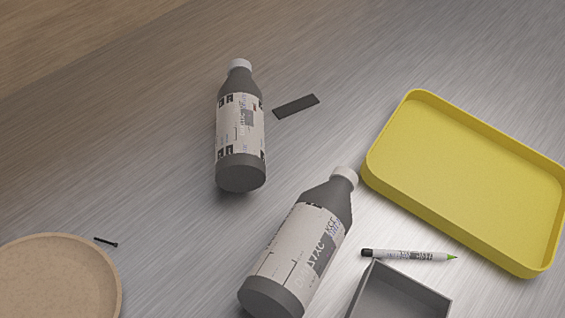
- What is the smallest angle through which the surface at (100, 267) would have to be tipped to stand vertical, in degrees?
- Around 65 deg
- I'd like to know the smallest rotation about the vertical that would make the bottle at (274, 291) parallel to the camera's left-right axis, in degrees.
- Around 61 deg
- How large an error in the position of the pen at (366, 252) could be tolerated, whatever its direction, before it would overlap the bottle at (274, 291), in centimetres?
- Around 3 centimetres
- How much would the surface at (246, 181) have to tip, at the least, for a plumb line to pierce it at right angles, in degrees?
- Around 90 deg
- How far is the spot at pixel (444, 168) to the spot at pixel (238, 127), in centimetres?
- Around 27 centimetres
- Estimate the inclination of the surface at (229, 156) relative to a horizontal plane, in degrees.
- Around 31 deg
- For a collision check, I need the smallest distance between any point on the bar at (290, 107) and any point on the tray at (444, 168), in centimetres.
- Around 9 centimetres
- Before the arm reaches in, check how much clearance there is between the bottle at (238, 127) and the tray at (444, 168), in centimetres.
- Around 12 centimetres
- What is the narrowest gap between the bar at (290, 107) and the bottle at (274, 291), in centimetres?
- Around 11 centimetres
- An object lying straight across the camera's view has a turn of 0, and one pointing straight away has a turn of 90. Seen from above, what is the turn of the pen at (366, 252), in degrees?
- Around 2 deg
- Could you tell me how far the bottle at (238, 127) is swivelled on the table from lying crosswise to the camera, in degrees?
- Around 87 deg
